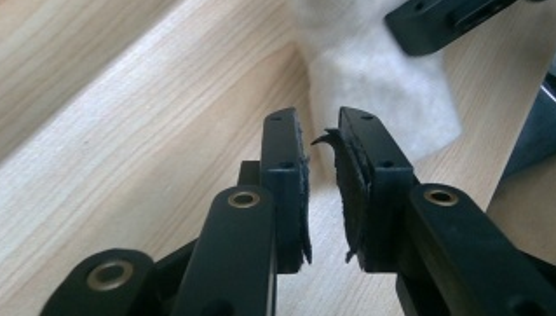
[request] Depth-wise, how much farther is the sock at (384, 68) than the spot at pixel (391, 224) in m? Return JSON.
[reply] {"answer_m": 0.056}
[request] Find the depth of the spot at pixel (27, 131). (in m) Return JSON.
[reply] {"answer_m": 0.132}
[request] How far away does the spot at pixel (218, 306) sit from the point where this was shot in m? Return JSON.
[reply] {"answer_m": 0.050}
